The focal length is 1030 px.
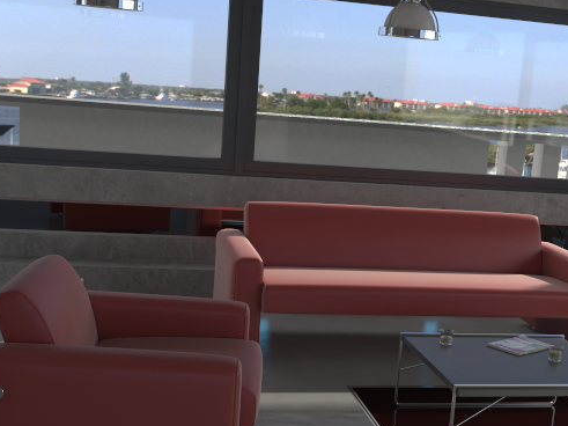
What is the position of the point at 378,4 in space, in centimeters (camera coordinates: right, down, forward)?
(74, -161, 803)

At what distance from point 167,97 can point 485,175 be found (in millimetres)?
2629

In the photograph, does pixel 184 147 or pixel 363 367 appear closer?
pixel 363 367

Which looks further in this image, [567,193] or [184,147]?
[567,193]

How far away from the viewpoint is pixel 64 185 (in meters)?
7.76

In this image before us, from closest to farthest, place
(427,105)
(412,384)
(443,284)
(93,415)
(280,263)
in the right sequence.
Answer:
1. (93,415)
2. (412,384)
3. (443,284)
4. (280,263)
5. (427,105)

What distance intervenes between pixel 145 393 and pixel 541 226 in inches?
202

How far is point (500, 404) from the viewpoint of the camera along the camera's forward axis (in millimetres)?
5920

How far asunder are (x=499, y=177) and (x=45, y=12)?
3.73 metres

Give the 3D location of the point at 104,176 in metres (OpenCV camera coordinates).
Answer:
(-1.31, -0.26, 7.80)

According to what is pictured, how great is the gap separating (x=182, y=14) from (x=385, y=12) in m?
1.56

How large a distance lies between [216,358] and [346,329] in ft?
10.7

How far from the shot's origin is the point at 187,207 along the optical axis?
313 inches

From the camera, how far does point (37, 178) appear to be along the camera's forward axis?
7.72 m

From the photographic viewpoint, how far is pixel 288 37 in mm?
8014

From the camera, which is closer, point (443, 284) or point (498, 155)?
point (443, 284)

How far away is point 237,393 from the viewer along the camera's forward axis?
4205 millimetres

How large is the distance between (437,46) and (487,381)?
12.8 ft

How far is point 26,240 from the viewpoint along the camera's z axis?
777 cm

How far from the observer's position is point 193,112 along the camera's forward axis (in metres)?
7.98

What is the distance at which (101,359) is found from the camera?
4185 mm

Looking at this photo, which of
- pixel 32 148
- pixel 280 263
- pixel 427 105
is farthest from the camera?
pixel 427 105

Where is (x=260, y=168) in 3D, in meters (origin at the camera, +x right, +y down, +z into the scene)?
(-0.17, -0.34, 8.08)
